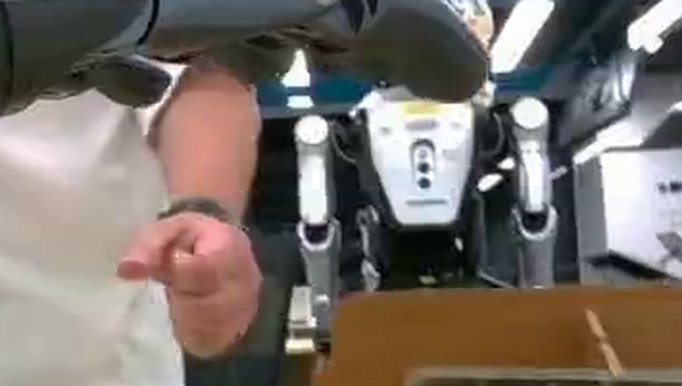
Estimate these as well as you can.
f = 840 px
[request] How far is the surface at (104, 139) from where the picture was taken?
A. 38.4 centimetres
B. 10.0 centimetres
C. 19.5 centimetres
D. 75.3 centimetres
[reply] D.
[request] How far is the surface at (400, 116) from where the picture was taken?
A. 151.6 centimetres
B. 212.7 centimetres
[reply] B.
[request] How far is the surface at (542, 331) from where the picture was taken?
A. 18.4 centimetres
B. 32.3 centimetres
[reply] B.
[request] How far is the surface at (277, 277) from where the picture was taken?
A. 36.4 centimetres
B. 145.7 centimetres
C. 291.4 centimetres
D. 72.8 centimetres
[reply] B.
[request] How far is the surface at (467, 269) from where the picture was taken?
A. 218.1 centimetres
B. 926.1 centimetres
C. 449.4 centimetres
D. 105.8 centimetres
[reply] A.
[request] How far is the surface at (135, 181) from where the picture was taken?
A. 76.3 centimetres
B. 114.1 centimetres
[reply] A.
